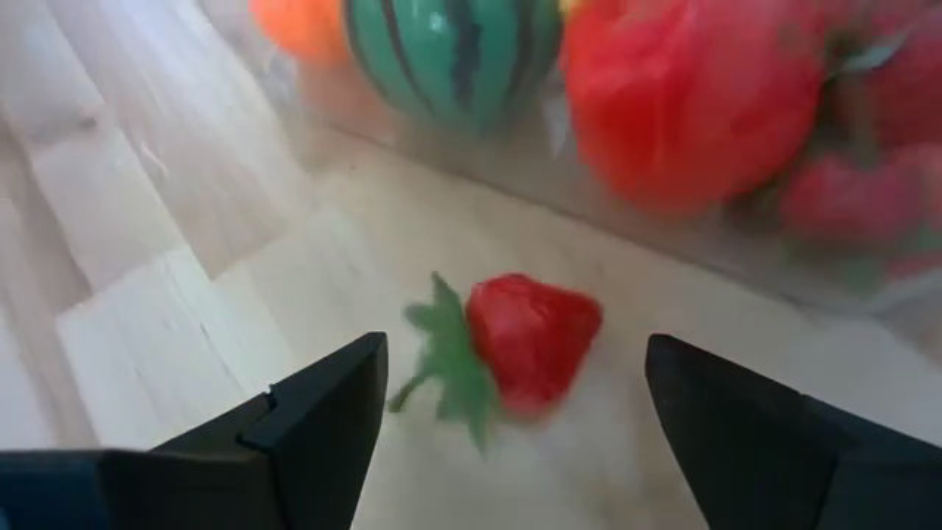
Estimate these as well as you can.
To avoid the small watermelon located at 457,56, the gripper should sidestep right.
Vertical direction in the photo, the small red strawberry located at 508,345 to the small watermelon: up.
